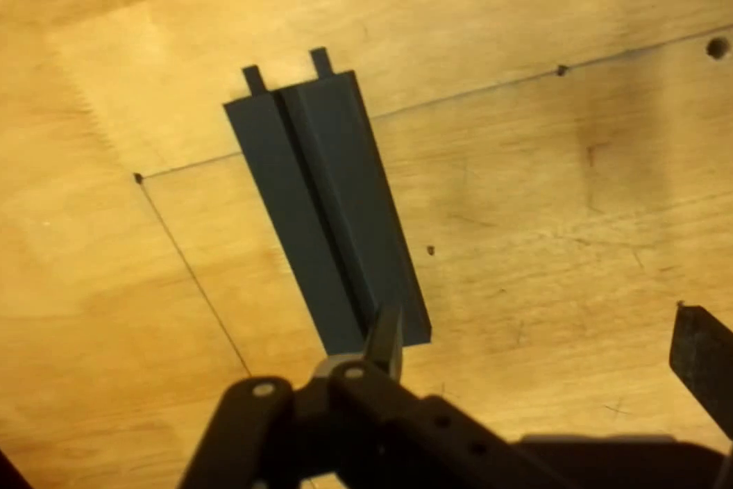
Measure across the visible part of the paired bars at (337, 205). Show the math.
Real size ≈ 6.5 cm
Endpoints: (273, 225), (390, 189)
Size in pixels = √((390 - 273)² + (225 - 189)²) = 122 px
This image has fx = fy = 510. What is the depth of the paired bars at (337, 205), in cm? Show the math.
Depth = focal length × real size / size in pixels = 510 × 6.5 / 122 = 27.2 cm
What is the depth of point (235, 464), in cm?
8.4
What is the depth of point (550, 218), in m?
0.272
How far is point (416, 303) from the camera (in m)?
0.287
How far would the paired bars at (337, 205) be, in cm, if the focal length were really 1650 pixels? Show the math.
Depth = focal length × real size / size in pixels = 1650 × 6.5 / 122 = 87.9 cm
